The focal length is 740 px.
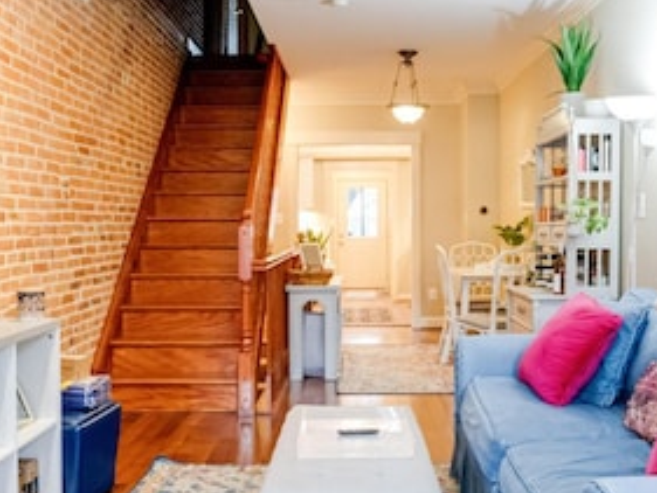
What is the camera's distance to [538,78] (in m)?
5.98

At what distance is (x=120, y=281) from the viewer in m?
5.21

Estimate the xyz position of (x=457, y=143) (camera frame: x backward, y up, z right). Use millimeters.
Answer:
(-8162, 1156, 1441)

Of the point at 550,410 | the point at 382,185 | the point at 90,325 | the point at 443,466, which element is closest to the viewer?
the point at 550,410

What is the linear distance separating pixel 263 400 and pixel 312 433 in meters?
2.24

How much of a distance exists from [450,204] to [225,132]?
284cm

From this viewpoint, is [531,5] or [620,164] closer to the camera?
[620,164]

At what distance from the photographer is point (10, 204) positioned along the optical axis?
3624 millimetres

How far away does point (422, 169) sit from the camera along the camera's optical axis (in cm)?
819

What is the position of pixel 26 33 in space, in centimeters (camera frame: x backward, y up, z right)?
(-373, 108, -152)

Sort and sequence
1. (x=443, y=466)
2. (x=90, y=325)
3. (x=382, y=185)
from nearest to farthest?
(x=443, y=466) → (x=90, y=325) → (x=382, y=185)

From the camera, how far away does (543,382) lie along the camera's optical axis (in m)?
2.90

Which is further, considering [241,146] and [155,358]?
[241,146]

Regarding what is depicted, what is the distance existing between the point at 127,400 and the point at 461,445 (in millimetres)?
2384

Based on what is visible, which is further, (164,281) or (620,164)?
(164,281)

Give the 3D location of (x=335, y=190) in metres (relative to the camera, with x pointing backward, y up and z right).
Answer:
(-12.61, 0.97, 0.13)

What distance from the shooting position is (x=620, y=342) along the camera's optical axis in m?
2.90

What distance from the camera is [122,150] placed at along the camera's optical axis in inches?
210

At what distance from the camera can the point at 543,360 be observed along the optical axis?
9.62ft

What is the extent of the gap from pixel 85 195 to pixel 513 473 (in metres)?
3.29

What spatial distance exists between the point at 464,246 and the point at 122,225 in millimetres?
3392

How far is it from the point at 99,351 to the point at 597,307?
3.19 meters

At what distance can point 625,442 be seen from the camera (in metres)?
2.38
